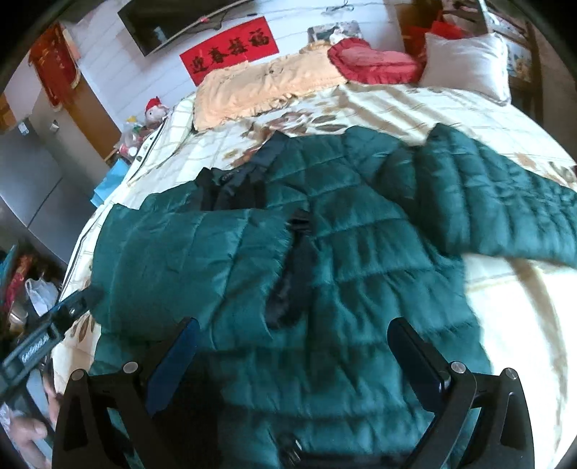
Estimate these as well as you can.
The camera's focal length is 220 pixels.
Looking through the camera, the point at [408, 200] is about 16.8 centimeters away.
Looking through the camera, the green jacket at [347, 289] is about 15.9 centimeters away.
Between the dark collar at [233, 187] and the peach blanket at [252, 87], the one more in the foreground is the dark collar.
The point at [388, 381] sits 11.0 centimeters from the camera.
The camera is separated from the bed at [450, 115] by 28.2 centimeters.
Taking the point at [339, 375] as the reference, the point at [171, 192] is farther away by 21.8 centimeters.
The point at [256, 361] sits 14.4 centimeters from the camera.
The distance from the camera to the point at [249, 137] minus the distance to the point at [479, 284] comes out to 30.4 centimeters.
